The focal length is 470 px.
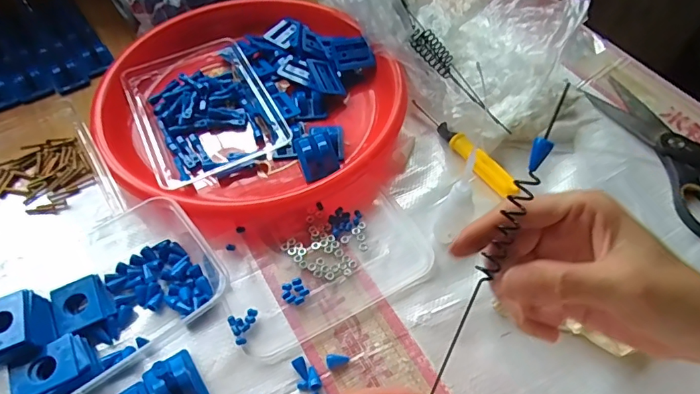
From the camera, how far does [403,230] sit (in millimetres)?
409

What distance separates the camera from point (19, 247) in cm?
40.7

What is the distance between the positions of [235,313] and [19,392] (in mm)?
146

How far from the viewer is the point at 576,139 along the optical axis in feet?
1.536

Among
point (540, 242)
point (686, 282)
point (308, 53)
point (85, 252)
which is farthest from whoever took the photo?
point (308, 53)

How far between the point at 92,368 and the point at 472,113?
14.75 inches

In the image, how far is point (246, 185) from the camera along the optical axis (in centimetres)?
44.6

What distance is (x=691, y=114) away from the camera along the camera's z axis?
1.608 feet

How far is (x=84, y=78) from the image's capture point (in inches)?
21.21

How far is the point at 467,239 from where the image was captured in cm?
24.4

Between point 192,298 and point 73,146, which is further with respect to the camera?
point 73,146

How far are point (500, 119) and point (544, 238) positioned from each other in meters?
0.221

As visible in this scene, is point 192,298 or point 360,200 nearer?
point 192,298

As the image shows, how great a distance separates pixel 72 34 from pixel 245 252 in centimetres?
38.4

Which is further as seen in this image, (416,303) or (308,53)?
(308,53)

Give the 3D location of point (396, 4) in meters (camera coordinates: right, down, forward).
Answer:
(0.045, -0.187, 0.461)

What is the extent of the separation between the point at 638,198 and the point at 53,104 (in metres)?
0.603

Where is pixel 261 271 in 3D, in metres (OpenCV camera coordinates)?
(-0.073, 0.061, 0.392)

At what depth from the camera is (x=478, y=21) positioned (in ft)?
1.612

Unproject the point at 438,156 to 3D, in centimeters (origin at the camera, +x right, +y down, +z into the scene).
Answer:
(8.6, -4.0, 46.3)

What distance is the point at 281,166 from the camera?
457 mm

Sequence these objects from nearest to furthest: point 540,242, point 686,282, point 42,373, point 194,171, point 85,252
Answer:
point 686,282
point 540,242
point 42,373
point 85,252
point 194,171

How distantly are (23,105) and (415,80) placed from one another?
0.425 metres
